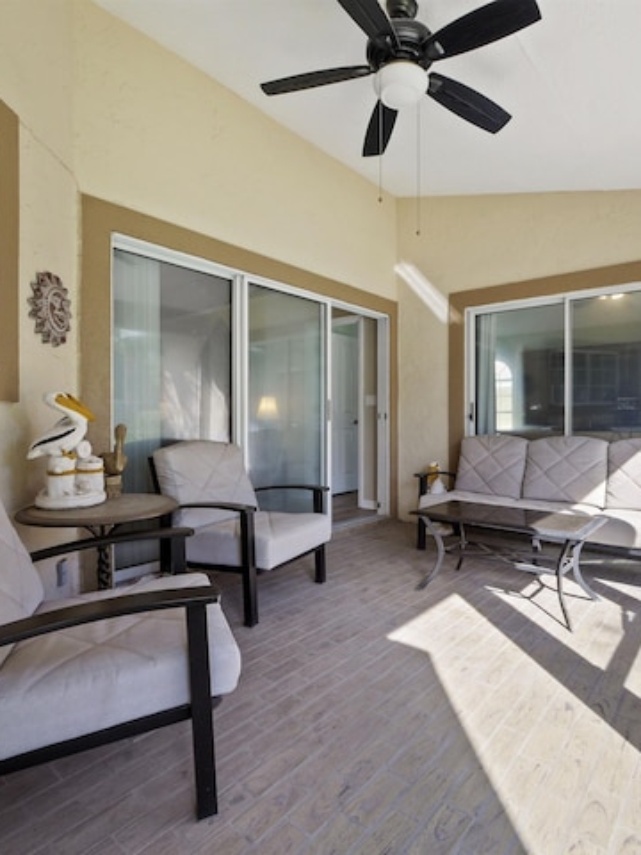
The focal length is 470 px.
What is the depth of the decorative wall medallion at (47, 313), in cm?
243.8
